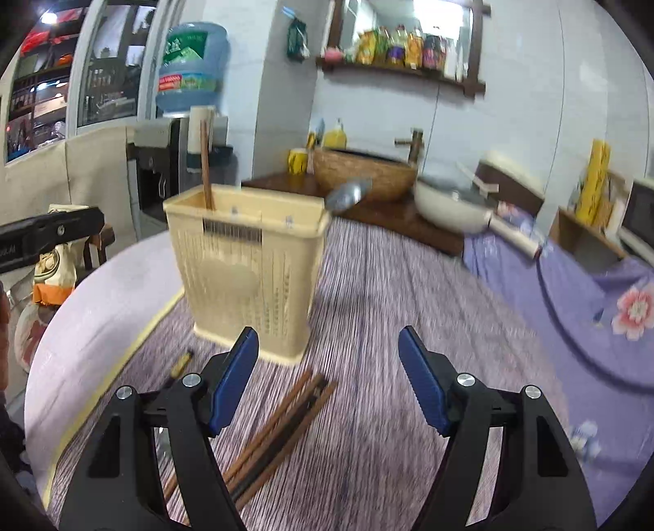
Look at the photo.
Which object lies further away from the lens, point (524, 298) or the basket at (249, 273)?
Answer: point (524, 298)
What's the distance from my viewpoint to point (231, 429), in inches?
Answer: 6.8 inches
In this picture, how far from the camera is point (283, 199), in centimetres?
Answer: 22.9 centimetres
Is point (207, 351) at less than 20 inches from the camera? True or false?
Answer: true
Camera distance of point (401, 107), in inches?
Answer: 36.0 inches
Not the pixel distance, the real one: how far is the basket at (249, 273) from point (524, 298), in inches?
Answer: 25.3 inches
